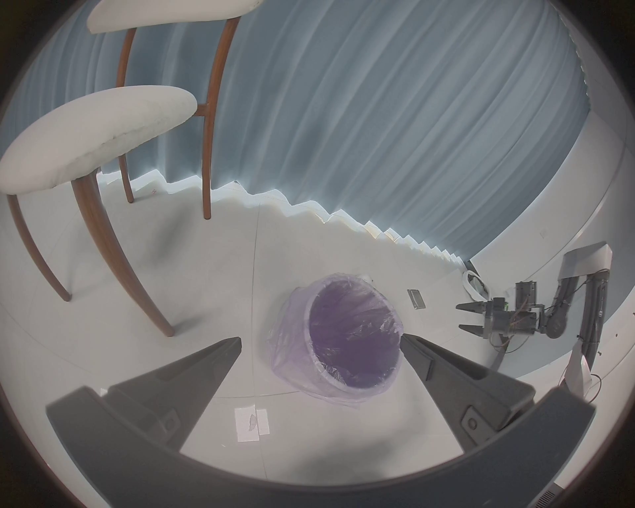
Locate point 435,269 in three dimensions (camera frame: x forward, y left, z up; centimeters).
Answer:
(119.2, -92.9, -11.7)

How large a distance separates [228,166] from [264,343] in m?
0.684

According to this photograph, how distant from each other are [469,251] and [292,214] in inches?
75.13

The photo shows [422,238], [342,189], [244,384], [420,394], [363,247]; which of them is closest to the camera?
[244,384]

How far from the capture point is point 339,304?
392 mm

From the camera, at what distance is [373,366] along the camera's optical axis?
0.961 ft

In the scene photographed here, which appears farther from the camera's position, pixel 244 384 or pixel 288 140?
pixel 288 140

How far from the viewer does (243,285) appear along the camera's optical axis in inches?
19.64

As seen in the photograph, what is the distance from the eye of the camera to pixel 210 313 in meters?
0.406

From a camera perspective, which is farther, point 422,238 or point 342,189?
point 422,238

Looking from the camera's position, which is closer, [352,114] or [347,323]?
[347,323]

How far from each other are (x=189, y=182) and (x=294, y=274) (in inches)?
24.86

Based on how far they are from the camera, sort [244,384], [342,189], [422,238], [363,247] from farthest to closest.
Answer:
[422,238], [363,247], [342,189], [244,384]

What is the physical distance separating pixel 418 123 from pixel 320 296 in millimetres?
839

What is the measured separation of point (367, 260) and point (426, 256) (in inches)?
29.56

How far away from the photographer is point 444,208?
0.991m

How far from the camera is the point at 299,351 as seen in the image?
0.833ft

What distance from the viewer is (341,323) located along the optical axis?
39.4 centimetres

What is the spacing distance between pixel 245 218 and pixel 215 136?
33.6 centimetres

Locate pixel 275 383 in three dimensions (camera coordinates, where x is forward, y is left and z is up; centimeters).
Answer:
(37.1, 10.9, -33.2)

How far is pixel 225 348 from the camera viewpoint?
7.6 centimetres

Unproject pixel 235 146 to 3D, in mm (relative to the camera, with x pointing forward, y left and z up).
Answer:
(579, 327, 435)

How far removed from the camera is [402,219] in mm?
1078
